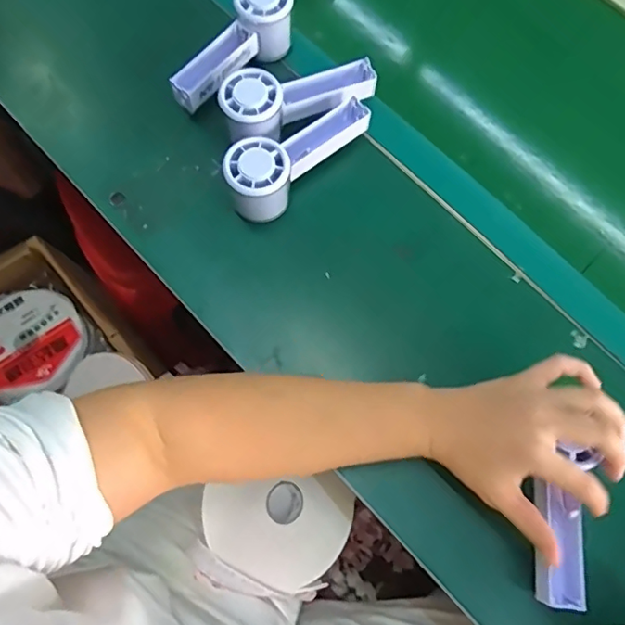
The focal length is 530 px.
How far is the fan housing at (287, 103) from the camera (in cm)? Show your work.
Endpoints: (218, 103), (375, 91)
Real span ≈ 15.2 cm
Span in the image = √((375 − 218)² + (103 − 91)²) = 157 px
Distance from the camera = focal length × real span / span in the image = 530 × 15.2 / 157 = 51.3 cm
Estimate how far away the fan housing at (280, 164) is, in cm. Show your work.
Endpoints: (223, 177), (370, 120)
Real span ≈ 14.7 cm
Span in the image = √((370 − 223)² + (177 − 120)²) = 158 px
Distance from the camera = focal length × real span / span in the image = 530 × 14.7 / 158 = 49.3 cm
